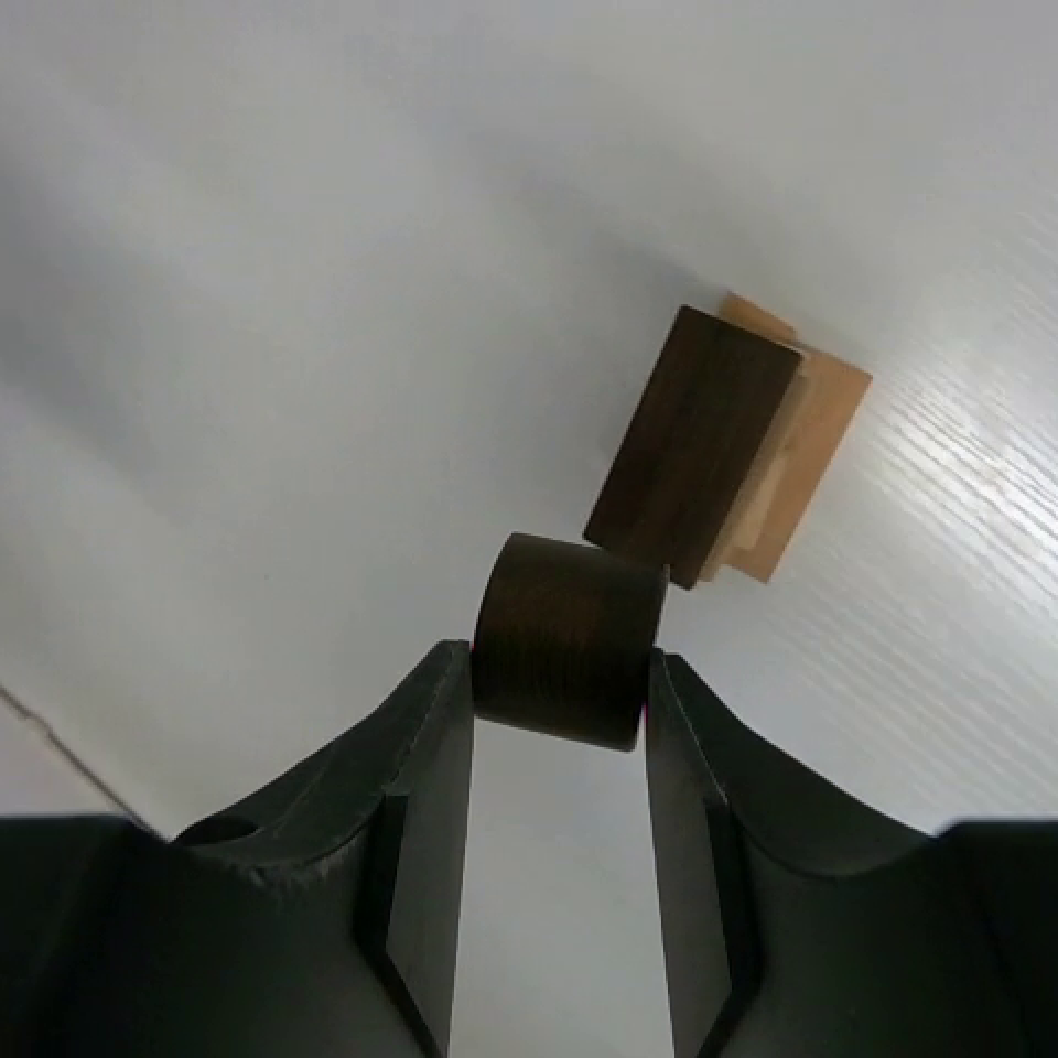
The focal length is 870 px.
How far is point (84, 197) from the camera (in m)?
0.353
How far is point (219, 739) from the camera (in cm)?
38.3
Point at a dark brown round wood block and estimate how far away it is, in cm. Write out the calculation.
Location: (567, 622)
Opposite edges: (546, 731), (586, 546)
Apparent span = sqrt((586 - 546)**2 + (731 - 546)**2) = 189 px
Physical span ~ 3.3 cm
Distance = focal length * physical span / apparent span = 870 * 3.3 / 189 = 15.2 cm
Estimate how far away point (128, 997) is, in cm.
3.9
